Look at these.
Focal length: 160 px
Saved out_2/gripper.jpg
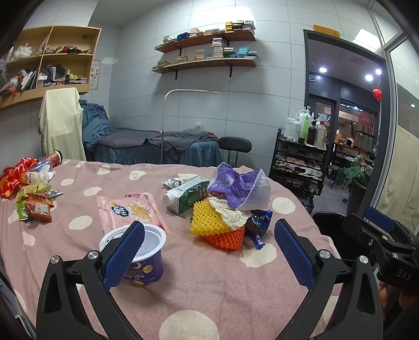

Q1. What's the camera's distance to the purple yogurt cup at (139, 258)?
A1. Around 0.15 m

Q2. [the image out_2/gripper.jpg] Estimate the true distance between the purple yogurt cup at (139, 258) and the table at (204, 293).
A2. Around 0.09 m

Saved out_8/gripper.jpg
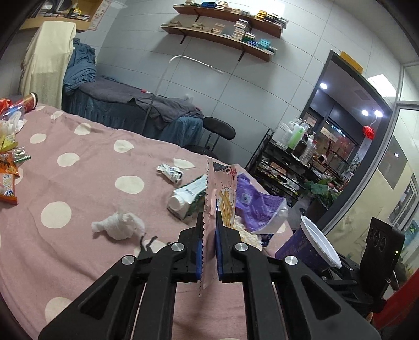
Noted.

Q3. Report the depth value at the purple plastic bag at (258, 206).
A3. Around 0.29 m

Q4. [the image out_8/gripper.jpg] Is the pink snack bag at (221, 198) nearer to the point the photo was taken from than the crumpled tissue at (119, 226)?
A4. Yes

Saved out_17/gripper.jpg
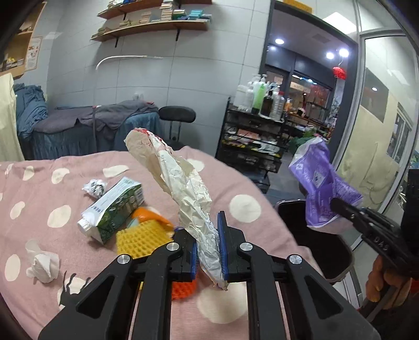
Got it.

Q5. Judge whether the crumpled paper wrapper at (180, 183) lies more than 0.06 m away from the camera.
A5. Yes

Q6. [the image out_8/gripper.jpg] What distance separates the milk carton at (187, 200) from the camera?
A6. Around 0.29 m

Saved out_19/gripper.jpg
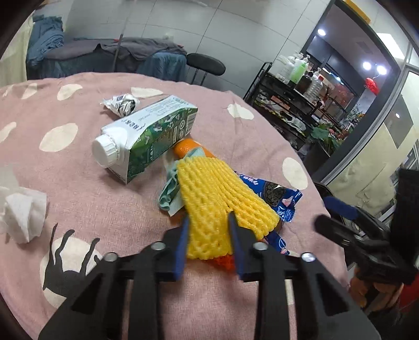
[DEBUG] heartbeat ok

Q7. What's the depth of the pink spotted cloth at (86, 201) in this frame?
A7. Around 0.11 m

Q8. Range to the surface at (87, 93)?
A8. Around 0.22 m

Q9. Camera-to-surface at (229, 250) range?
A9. Around 0.11 m

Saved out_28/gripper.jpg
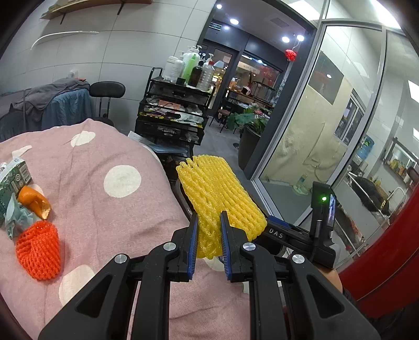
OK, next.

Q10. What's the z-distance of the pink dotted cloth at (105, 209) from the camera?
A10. Around 0.20 m

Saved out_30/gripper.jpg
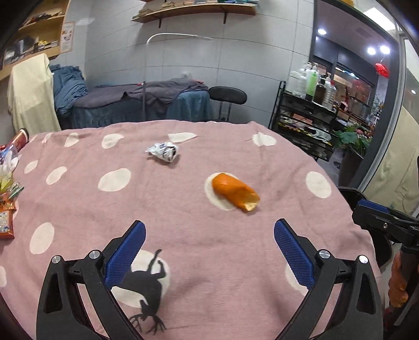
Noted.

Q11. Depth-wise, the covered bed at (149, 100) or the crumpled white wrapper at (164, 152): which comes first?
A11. The crumpled white wrapper

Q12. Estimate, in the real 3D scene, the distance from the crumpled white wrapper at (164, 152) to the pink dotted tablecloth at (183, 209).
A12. Around 0.12 m

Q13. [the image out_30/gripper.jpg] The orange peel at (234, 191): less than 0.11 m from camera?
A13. No

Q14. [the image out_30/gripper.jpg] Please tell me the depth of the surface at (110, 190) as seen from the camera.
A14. Around 0.23 m

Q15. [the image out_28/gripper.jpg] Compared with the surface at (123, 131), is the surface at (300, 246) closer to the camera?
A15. Yes

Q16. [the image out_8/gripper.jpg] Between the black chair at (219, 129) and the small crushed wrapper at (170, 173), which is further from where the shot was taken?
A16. The black chair

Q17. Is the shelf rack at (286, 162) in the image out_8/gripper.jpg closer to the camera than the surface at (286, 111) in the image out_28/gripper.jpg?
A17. Yes

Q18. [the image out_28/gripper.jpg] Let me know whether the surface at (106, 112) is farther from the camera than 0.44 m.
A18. Yes

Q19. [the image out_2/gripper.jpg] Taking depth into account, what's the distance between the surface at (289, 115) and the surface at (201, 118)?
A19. Around 0.91 m

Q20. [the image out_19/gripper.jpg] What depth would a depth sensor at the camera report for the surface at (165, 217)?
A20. Around 0.14 m

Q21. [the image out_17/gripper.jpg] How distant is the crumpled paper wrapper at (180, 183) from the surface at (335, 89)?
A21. Around 5.44 m

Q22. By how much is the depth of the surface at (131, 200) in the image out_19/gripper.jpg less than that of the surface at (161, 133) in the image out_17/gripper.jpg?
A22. 1.19 m

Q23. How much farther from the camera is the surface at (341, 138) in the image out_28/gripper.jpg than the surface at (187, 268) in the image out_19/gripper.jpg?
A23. 1.64 m

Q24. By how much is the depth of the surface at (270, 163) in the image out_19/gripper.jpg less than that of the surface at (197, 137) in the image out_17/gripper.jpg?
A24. 1.16 m

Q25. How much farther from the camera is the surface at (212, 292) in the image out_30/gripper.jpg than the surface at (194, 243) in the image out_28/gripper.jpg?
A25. 0.04 m

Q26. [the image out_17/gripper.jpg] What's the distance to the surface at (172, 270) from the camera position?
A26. Around 0.06 m

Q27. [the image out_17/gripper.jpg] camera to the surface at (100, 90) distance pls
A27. Around 1.27 m

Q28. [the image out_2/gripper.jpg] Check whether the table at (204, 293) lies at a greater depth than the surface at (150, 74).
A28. No

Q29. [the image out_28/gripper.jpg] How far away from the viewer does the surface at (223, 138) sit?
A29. Around 3.13 m

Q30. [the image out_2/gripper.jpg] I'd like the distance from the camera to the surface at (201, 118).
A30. Around 1.66 m

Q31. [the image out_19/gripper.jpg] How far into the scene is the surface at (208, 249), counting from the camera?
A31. Around 0.10 m

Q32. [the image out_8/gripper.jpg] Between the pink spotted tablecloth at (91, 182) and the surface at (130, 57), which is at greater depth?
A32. The surface at (130, 57)

